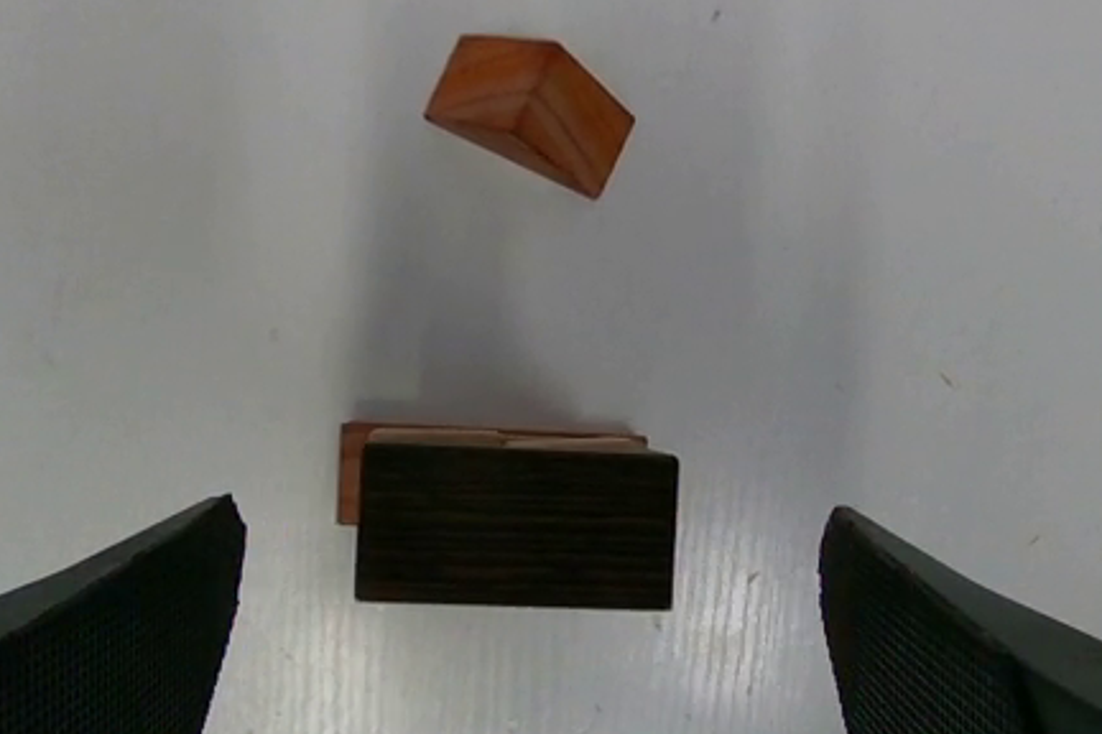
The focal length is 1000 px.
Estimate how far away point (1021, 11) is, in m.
0.322
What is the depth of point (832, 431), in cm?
31.4
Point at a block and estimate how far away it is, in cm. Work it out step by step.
Position in the image: (531, 113)
Opposite edges: (447, 60), (624, 145)
Span in pixels = √((624 − 447)² + (145 − 60)²) = 196 px
Real span ≈ 6.0 cm
Distance = focal length × real span / span in pixels = 1000 × 6.0 / 196 = 30.6 cm
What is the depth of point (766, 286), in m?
0.313
